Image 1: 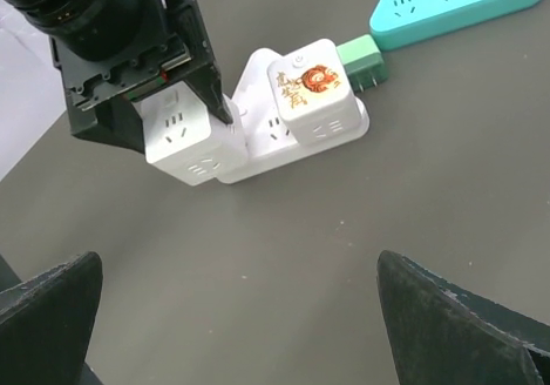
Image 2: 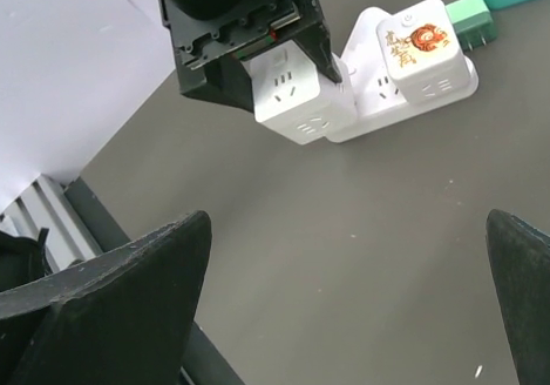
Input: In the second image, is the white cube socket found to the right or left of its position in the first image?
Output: Right.
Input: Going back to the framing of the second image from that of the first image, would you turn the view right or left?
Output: Left.
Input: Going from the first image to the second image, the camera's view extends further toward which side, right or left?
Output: Left.
